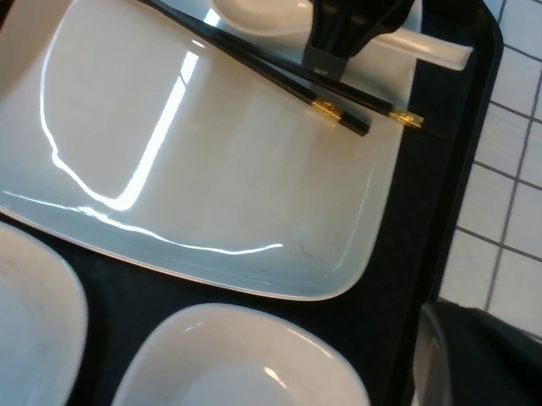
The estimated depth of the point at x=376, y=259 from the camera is 12 inches.
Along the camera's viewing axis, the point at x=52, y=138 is 12 inches out.
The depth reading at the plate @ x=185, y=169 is 12 inches.
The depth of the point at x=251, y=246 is 12 inches.
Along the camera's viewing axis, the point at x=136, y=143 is 12 inches out.
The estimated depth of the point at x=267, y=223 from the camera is 12 inches.
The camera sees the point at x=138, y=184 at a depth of 12 inches.
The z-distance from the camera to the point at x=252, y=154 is 12 inches.
